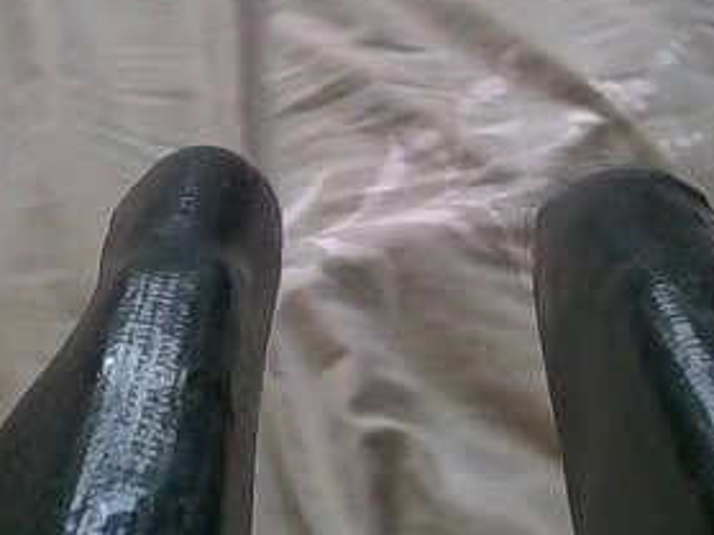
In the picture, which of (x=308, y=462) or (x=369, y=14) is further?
(x=369, y=14)

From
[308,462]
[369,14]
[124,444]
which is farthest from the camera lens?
[369,14]

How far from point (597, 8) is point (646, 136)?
80 mm

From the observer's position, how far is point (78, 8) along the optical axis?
0.48 m

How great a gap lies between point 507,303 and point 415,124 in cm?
9.3

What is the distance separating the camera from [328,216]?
39.6 cm

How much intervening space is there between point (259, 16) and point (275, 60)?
29 millimetres

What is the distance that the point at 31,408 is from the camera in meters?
0.06

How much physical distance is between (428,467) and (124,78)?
0.743ft

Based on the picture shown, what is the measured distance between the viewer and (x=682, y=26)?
444 millimetres

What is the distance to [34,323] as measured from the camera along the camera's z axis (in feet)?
1.25

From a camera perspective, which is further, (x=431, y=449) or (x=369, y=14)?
(x=369, y=14)

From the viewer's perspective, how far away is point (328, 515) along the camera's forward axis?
0.34 meters

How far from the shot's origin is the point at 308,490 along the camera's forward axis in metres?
0.34

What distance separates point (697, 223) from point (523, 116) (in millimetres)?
342

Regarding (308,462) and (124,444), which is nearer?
(124,444)

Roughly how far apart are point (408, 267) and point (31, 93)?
0.20m

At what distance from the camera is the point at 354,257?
38.0 centimetres

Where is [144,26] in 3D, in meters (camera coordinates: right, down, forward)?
(-0.101, -0.114, 0.466)

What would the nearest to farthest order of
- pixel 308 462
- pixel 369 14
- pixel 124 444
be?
pixel 124 444 → pixel 308 462 → pixel 369 14

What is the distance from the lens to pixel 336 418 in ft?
1.15

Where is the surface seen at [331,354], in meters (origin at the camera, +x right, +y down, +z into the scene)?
(-0.009, 0.030, 0.363)

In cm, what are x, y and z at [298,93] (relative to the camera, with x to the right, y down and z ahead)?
(-2.6, -7.7, 44.1)
